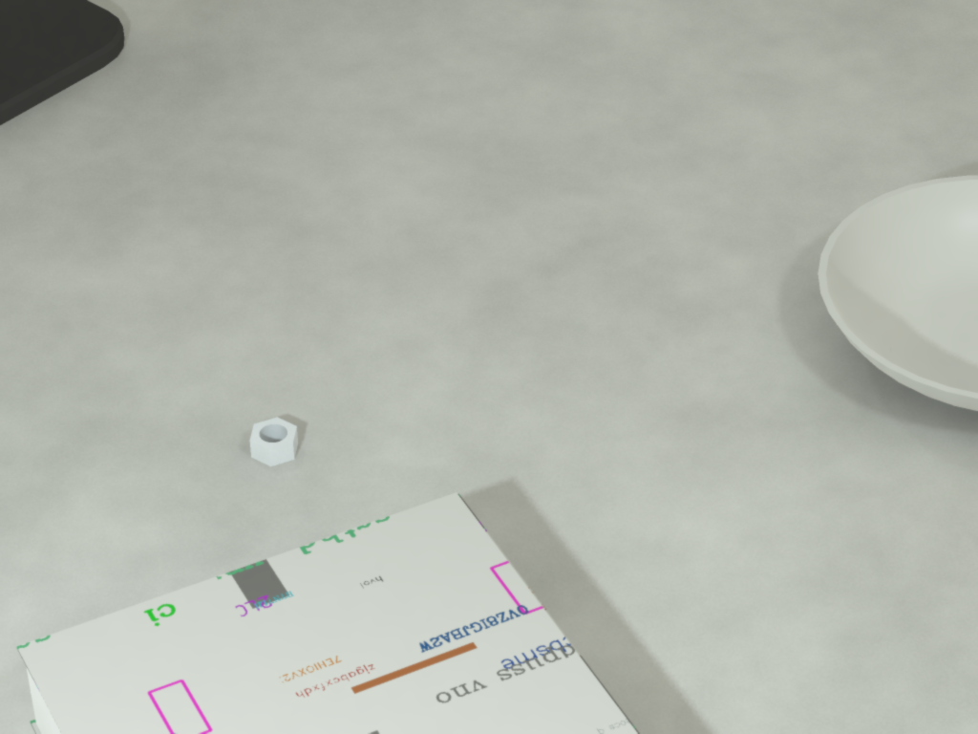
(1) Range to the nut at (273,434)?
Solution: 98.0 cm
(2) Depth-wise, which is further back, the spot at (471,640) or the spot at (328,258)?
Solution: the spot at (328,258)
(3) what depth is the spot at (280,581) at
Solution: 87.3 cm
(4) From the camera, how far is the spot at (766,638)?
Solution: 89.9 cm
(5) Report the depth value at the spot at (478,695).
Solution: 83.2 cm
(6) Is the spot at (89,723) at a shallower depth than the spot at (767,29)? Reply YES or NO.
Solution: YES
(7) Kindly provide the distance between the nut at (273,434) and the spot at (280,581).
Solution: 11.7 cm
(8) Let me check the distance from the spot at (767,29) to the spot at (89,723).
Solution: 52.2 cm
